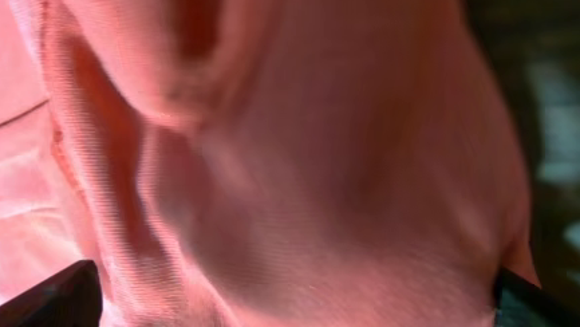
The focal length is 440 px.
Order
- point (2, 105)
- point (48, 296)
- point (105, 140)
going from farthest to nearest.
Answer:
point (2, 105), point (105, 140), point (48, 296)

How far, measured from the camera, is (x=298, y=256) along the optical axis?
0.285ft

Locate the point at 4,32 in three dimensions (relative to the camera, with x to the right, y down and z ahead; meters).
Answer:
(-0.103, -0.047, 0.151)

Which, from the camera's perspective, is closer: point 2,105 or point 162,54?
point 162,54

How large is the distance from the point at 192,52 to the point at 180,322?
0.205 ft

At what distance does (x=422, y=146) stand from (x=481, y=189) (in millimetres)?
15

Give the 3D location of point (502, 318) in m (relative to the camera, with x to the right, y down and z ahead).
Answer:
(0.041, 0.030, 0.085)

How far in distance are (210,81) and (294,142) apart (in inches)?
0.83

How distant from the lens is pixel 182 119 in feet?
0.299

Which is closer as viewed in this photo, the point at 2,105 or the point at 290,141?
the point at 290,141

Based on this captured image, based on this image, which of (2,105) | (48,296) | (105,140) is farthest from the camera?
(2,105)

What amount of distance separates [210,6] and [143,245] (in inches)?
2.22

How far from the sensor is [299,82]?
8.2 centimetres

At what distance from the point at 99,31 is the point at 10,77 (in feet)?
0.327

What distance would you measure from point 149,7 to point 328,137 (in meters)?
0.043

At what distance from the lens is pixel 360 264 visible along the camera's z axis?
84 millimetres

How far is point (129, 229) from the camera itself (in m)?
0.101

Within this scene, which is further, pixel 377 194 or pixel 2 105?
pixel 2 105

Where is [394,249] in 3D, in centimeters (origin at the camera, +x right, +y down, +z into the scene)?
(2.0, 1.6, 8.3)

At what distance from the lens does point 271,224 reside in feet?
0.288

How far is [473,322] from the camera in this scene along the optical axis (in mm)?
86

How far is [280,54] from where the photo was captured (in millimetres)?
83

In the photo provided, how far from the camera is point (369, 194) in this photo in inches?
3.27
